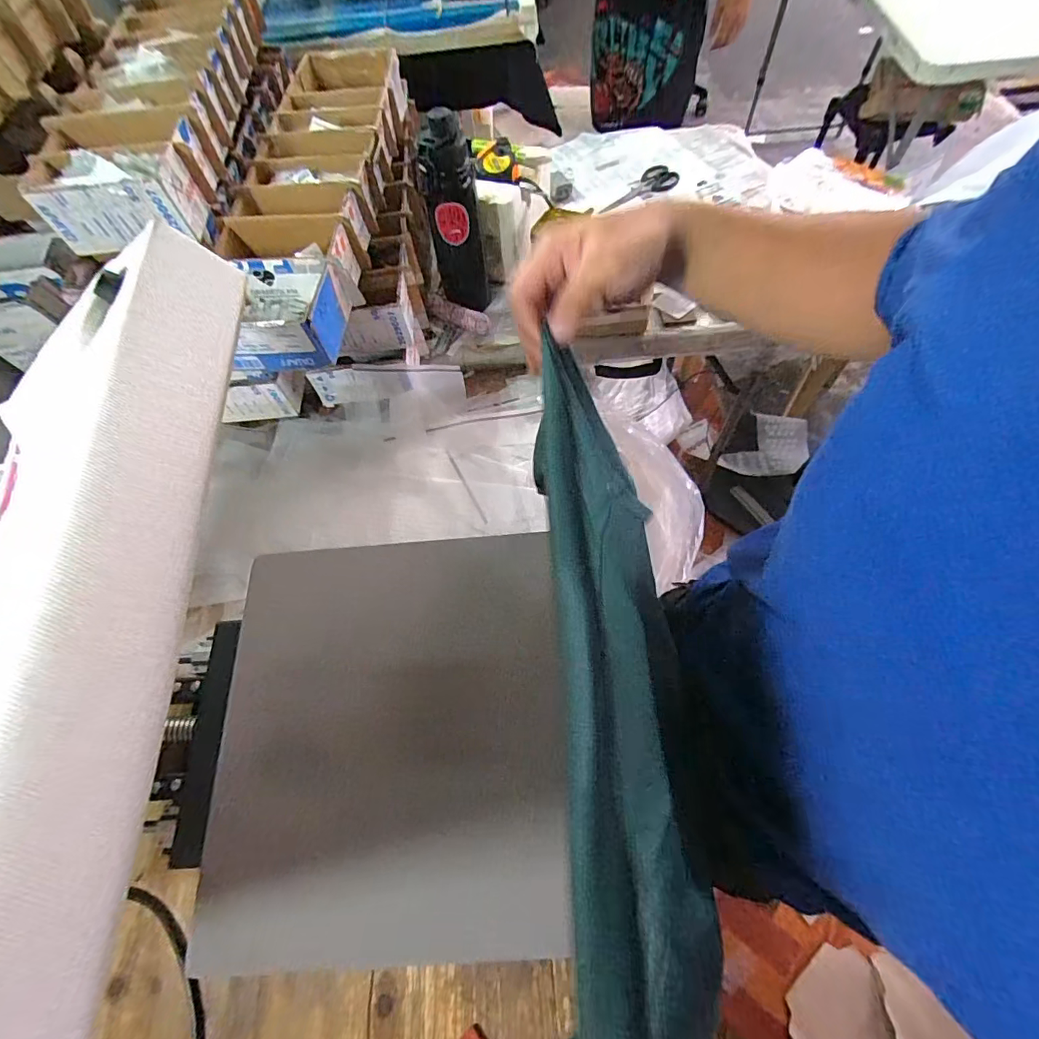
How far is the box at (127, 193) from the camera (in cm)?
57.8
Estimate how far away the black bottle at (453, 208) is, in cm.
75.2
